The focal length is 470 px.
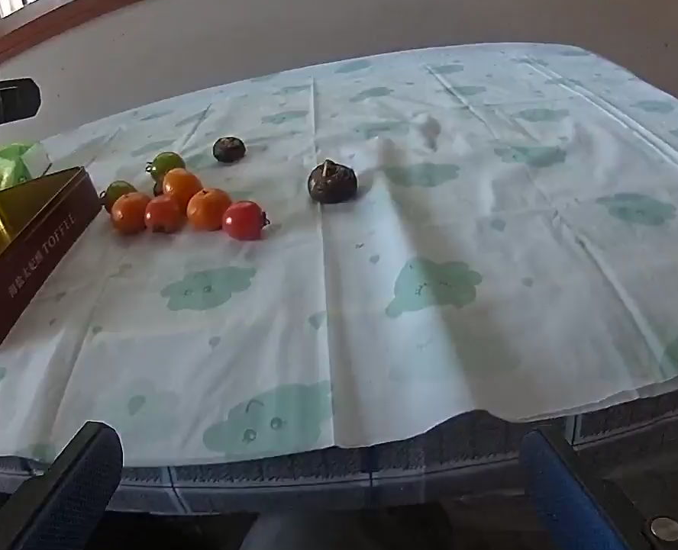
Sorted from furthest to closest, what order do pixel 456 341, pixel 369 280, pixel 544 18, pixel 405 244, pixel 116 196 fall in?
pixel 544 18, pixel 116 196, pixel 405 244, pixel 369 280, pixel 456 341

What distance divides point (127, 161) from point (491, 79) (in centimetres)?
52.0

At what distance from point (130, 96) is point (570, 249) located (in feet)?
3.457

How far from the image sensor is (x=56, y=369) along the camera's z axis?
252mm

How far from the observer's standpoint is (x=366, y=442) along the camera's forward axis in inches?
7.57

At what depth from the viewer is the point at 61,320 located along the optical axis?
0.293 metres

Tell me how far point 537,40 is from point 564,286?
3.207 ft

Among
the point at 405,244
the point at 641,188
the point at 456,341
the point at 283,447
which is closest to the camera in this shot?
the point at 283,447

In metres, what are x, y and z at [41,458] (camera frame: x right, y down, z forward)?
(-0.156, 0.096, 0.197)

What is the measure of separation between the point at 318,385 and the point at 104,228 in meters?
0.290

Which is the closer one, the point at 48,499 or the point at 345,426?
the point at 48,499

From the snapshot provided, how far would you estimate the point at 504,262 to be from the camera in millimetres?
281

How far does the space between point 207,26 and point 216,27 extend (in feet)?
0.071

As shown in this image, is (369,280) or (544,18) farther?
(544,18)

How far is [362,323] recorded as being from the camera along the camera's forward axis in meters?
0.253

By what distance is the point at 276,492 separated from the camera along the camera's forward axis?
7.81 inches

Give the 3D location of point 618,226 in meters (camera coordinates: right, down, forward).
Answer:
(0.201, -0.036, 0.294)

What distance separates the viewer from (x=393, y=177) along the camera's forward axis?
392 millimetres

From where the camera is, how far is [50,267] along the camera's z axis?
1.163 feet

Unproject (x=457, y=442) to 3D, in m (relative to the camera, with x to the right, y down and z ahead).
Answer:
(0.053, 0.073, 0.194)

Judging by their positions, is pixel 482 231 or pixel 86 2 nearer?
pixel 482 231

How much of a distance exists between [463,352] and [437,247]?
95mm

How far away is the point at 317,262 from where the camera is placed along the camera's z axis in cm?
30.6
